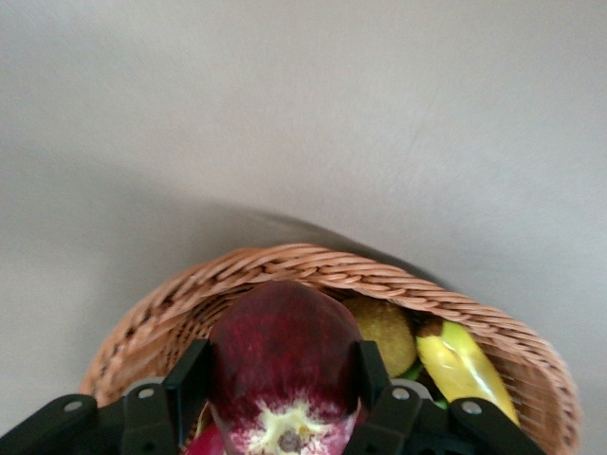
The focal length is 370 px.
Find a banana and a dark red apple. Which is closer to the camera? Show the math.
Banana: at (456, 362), depth ≈ 23.1 cm
Dark red apple: at (283, 397), depth ≈ 12.2 cm
Comparison: 12.2 < 23.1
Closer to the camera: dark red apple
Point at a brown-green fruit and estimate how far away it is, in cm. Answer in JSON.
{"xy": [384, 324], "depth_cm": 23.1}
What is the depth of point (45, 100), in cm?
20.9
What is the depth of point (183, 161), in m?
0.228
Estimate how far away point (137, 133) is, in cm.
22.0
